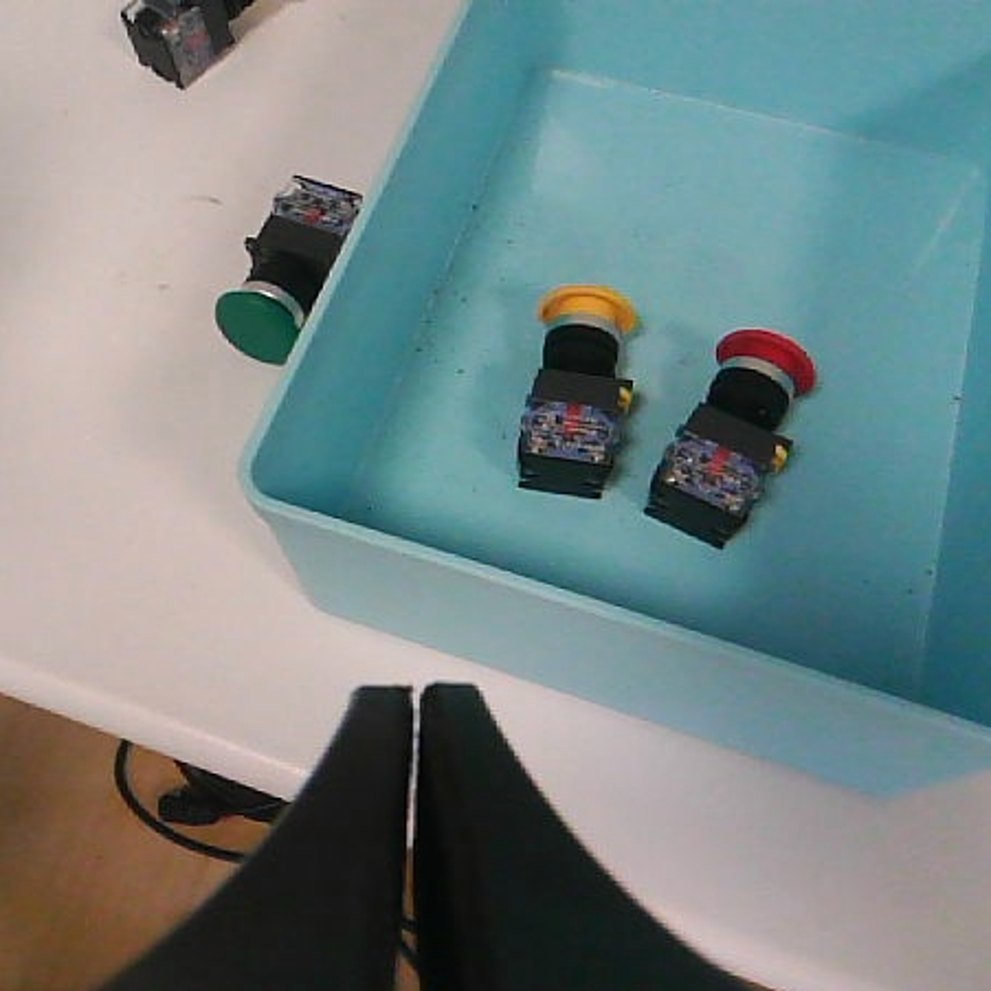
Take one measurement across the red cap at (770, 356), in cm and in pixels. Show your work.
True span: about 3.6 cm
Endpoints: (726, 337), (816, 377)
Span in the image = sqrt((816 - 726)^2 + (377 - 337)^2) = 98 px
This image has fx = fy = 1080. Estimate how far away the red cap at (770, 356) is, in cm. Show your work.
Depth = focal length * true span / span in the image = 1080 * 3.6 / 98 = 39.7 cm
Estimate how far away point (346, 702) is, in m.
0.38
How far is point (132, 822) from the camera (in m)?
1.11
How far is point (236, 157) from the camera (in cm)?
50.1
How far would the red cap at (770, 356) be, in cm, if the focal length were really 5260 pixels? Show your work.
Depth = focal length * true span / span in the image = 5260 * 3.6 / 98 = 193.2 cm
